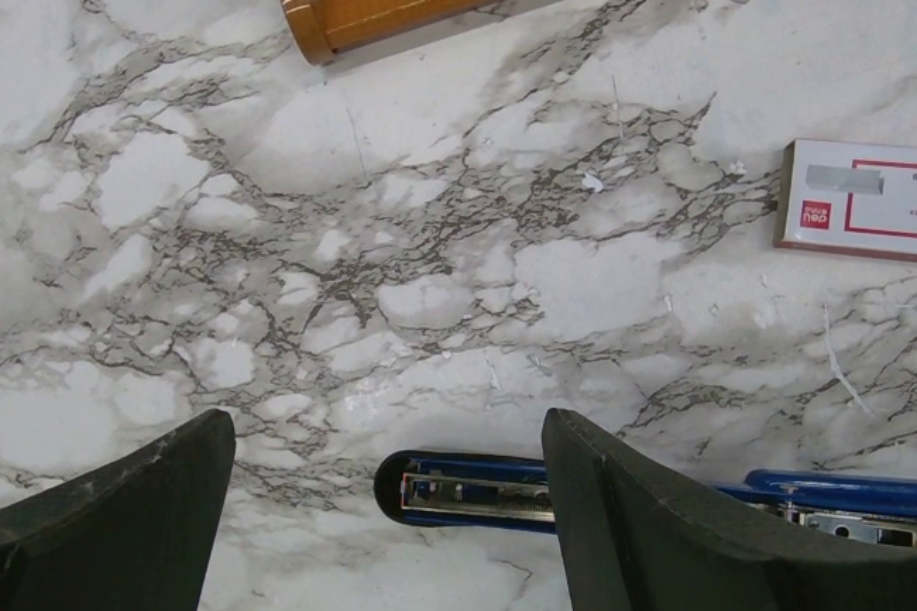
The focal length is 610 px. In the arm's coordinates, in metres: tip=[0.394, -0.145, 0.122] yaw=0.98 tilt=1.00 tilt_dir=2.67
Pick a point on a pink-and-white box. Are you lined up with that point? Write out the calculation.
Pink-and-white box: at (902, 203)
Where the gripper would land if it went straight down: (447, 420)
Offset right in the picture ≈ 0.167 m
Offset up in the picture ≈ 0.077 m
Picture right, in the arm's axes = (cos(yaw), sin(yaw)) = (cos(0.98), sin(0.98)) = (0.557, 0.830)
Picture up, in the arm's axes = (-sin(yaw), cos(yaw)) = (-0.830, 0.557)
Move = offset right × picture right + offset up × picture up = 0.167 × (0.557, 0.830) + 0.077 × (-0.830, 0.557) = (0.029, 0.181) m
New position = tip + move = (0.394, -0.145) + (0.029, 0.181) = (0.423, 0.036) m
Distance to move = √(0.029² + 0.181²) = 0.183 m
Lined up (within 0.02 m)? 0.183 ≥ 0.02, so no
